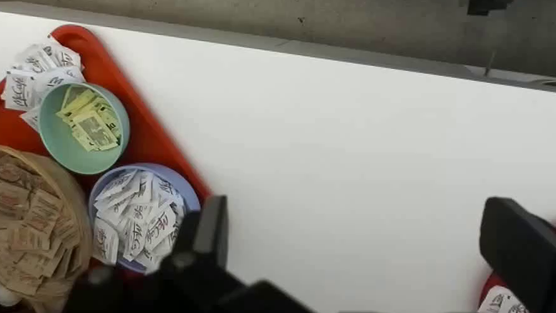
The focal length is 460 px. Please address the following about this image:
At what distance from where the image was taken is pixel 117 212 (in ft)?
2.009

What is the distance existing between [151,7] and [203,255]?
1412mm

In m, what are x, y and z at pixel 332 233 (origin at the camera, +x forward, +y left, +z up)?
(0.617, -0.073, -0.102)

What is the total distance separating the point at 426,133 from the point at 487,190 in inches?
3.90

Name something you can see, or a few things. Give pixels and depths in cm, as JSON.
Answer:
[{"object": "tray", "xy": [146, 132], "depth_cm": 62.7}]

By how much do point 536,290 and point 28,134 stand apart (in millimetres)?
699

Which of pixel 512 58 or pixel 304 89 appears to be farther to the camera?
pixel 512 58

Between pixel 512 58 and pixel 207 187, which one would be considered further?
pixel 512 58

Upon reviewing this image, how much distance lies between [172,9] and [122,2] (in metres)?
0.162

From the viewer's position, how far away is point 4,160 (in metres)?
0.625

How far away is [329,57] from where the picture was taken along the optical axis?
575 millimetres

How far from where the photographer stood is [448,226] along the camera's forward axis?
579 millimetres

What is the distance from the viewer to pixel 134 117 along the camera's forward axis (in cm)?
62.4

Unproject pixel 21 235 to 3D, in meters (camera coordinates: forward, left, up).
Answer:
(0.643, 0.362, -0.112)

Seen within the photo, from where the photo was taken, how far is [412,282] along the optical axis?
61.2 centimetres

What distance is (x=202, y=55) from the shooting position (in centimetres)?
58.5

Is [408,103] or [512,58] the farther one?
[512,58]

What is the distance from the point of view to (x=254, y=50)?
0.569 metres
